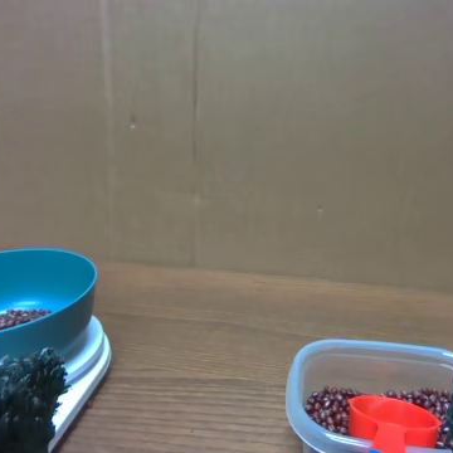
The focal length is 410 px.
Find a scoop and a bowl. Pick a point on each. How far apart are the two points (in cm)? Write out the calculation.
Scoop: pixel (386, 427), depth ≈ 27.1 cm
Bowl: pixel (29, 278), depth ≈ 44.3 cm
Offset across the image ≈ 34.5 cm
Depth offset = 44.3 − 27.1 = 17.2 cm
Total distance = √(offset across the image² + depth offset²) = √(34.5² + 17.2²) = 38.5 cm
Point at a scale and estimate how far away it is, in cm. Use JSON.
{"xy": [87, 360], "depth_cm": 37.3}
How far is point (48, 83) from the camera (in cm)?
61.5
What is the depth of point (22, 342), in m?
0.312
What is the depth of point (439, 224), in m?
0.595
